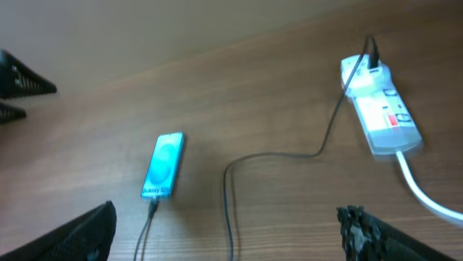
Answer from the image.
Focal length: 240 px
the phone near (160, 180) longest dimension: 14.4 centimetres
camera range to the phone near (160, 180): 46.7 centimetres
